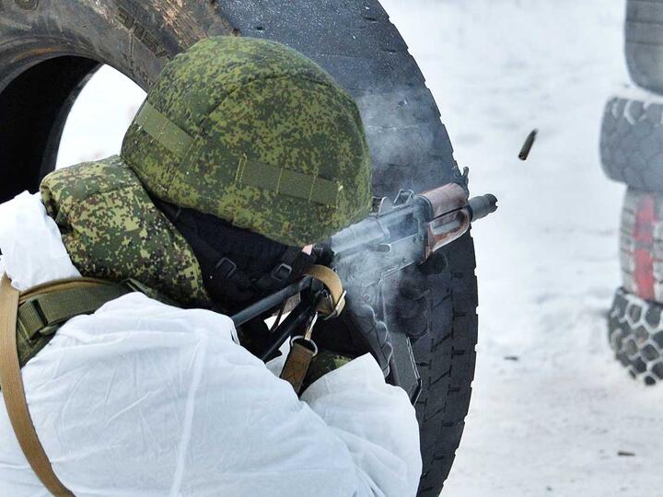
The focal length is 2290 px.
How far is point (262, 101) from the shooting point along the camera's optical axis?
10.4ft

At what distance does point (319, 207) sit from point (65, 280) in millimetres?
405

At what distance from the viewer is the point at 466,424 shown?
712cm

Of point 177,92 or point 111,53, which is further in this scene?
point 111,53

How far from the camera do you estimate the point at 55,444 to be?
2901 millimetres

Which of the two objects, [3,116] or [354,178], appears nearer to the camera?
[354,178]

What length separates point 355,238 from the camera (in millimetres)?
4079

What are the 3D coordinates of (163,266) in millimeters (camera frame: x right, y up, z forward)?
(-233, -25, 3164)

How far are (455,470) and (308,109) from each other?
334 cm

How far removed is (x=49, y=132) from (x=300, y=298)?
212 cm

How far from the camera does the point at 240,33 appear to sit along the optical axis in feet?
13.2

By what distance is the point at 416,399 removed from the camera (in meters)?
4.66

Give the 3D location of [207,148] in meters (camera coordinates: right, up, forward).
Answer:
(-0.17, 0.14, 3.16)

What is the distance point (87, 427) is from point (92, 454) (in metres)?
0.04

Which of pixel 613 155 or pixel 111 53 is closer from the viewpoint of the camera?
pixel 111 53

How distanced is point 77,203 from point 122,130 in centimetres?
883

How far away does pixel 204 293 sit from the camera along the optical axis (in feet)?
10.8

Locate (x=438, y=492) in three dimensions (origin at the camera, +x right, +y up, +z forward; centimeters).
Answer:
(24, -55, 512)

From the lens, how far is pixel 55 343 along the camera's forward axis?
2.97 meters

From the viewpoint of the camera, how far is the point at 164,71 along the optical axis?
3.38 meters

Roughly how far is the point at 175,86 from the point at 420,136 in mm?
1275

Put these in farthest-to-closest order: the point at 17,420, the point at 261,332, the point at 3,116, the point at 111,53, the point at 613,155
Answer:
the point at 613,155
the point at 3,116
the point at 111,53
the point at 261,332
the point at 17,420

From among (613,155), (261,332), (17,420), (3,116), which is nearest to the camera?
(17,420)
